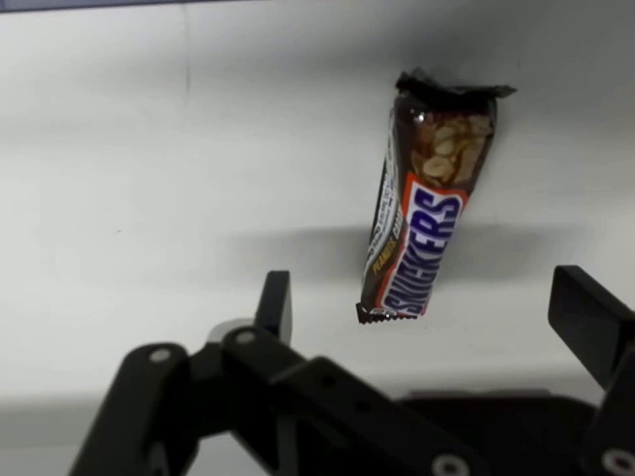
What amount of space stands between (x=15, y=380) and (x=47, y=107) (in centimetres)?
21.0

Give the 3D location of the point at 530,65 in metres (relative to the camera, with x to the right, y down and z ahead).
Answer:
(0.067, -0.054, 0.149)

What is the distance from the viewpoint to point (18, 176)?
0.594ft

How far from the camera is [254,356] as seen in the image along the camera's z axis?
10.6cm

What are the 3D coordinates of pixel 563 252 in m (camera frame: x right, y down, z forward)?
(0.111, 0.007, 0.214)

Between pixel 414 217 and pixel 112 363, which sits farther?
pixel 112 363

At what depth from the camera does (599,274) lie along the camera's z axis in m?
0.226

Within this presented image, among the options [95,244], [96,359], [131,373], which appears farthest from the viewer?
[96,359]

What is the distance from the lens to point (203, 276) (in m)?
0.225

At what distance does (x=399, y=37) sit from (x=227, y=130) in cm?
6.5

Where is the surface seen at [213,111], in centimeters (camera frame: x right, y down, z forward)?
(-3.4, -4.2, 16.1)

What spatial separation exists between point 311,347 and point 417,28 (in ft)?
0.599

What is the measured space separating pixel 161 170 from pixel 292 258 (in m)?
0.069

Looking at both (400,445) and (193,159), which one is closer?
(400,445)

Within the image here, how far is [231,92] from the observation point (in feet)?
0.511

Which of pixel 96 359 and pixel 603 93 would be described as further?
pixel 96 359

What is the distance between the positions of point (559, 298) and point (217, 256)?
0.137 m

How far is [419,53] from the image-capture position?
0.479 feet

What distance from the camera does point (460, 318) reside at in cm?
25.2

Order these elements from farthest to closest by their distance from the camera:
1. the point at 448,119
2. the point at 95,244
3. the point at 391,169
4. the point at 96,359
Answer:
the point at 96,359, the point at 95,244, the point at 391,169, the point at 448,119

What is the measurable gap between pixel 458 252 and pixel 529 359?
0.379ft

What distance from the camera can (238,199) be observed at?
0.623 ft

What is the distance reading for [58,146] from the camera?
171 mm
